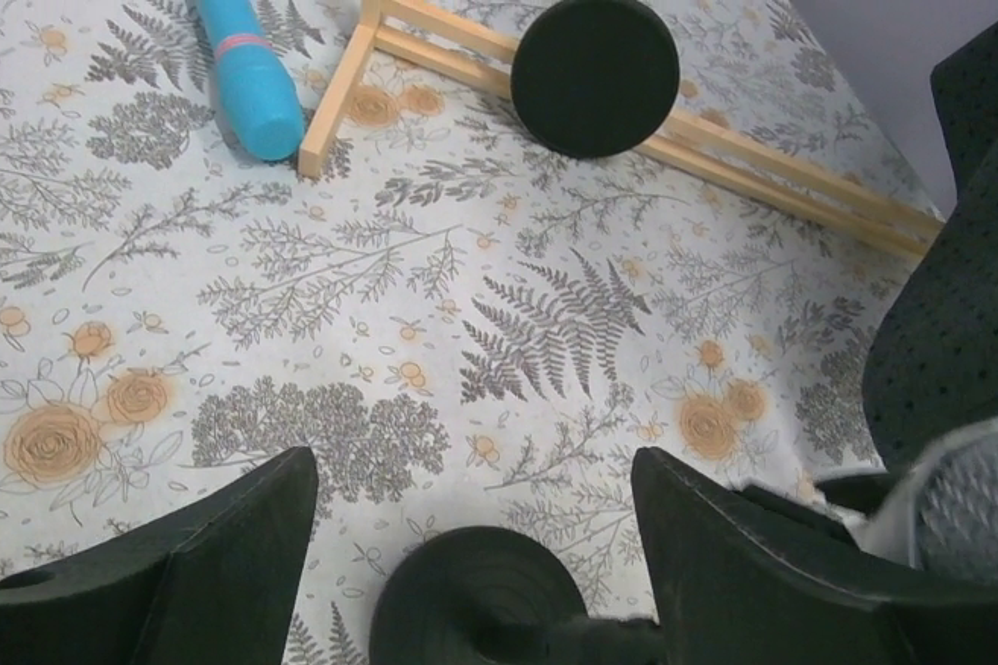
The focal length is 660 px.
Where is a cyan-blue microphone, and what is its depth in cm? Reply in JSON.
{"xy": [248, 73], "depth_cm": 37.7}
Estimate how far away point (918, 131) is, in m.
0.639
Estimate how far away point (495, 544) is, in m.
0.335
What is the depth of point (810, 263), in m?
0.520
